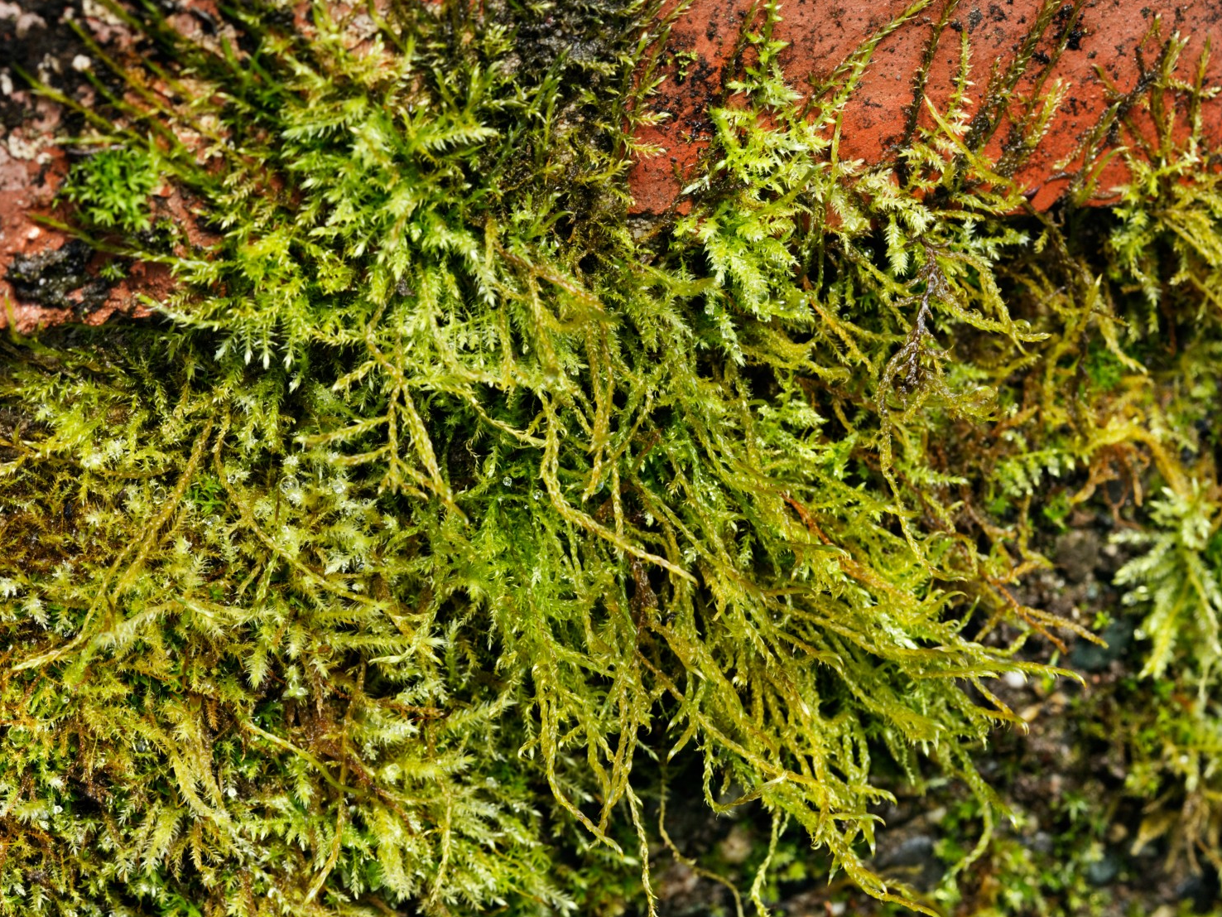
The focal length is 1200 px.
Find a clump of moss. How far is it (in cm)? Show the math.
Position in the image: (113, 188)
Edge pixels: (61, 198), (157, 180)
Size in pixels = sqrt((157 - 61)^2 + (198 - 180)^2) = 98 px
Actual size ≈ 1.2 cm
Depth = focal length * actual size / size in pixels = 1200 * 1.2 / 98 = 14.7 cm
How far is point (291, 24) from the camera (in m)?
0.149
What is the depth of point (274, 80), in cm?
14.9
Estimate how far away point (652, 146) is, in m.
0.162
